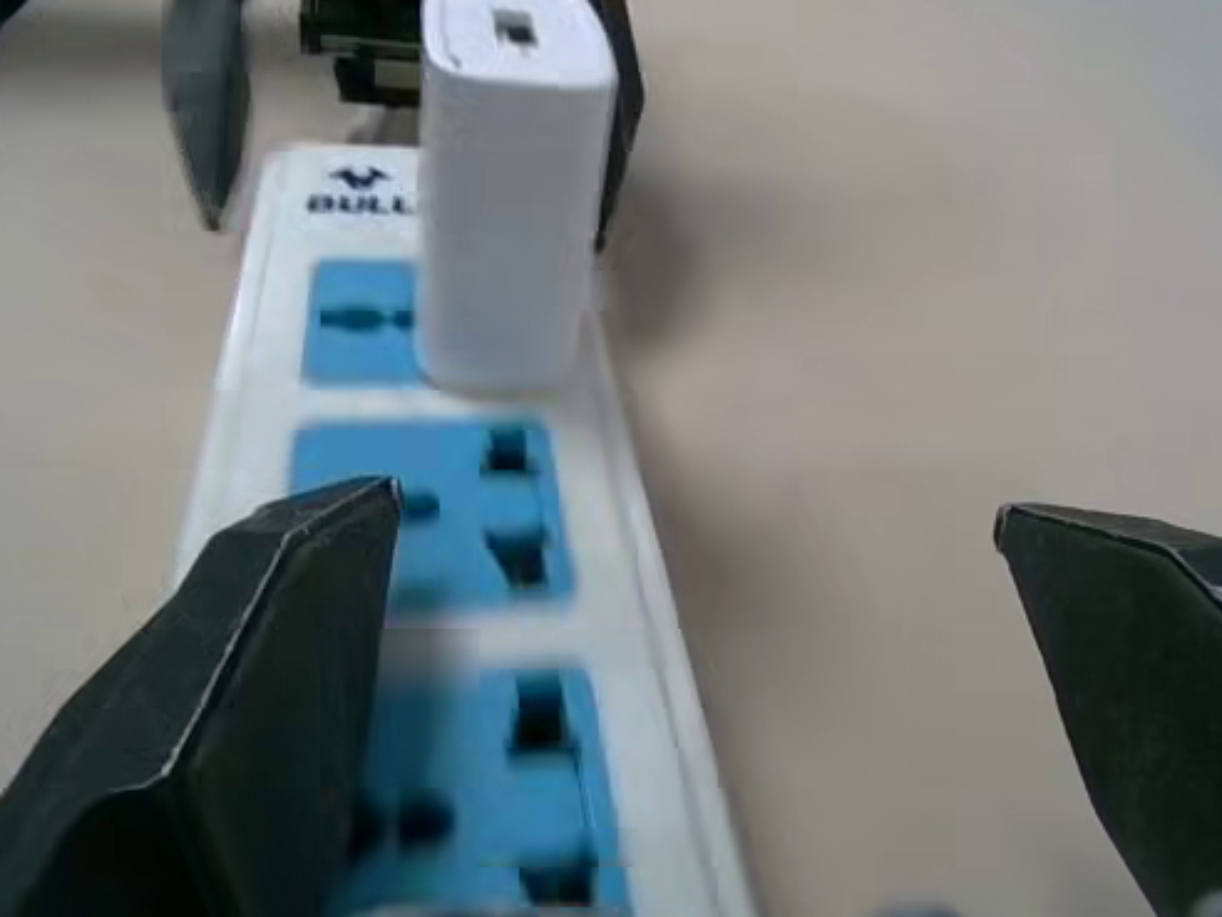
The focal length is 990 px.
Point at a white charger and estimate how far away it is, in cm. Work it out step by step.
Pixel: (520, 68)
Edge pixels: (421, 181), (603, 185)
Apparent size = sqrt((603 - 421)^2 + (185 - 181)^2) = 182 px
Real size: about 2.5 cm
Distance from the camera = focal length * real size / apparent size = 990 * 2.5 / 182 = 13.6 cm
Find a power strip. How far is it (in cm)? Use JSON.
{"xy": [542, 764], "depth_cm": 10.9}
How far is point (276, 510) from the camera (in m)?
0.085
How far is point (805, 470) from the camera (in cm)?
19.2
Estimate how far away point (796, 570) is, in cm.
16.9
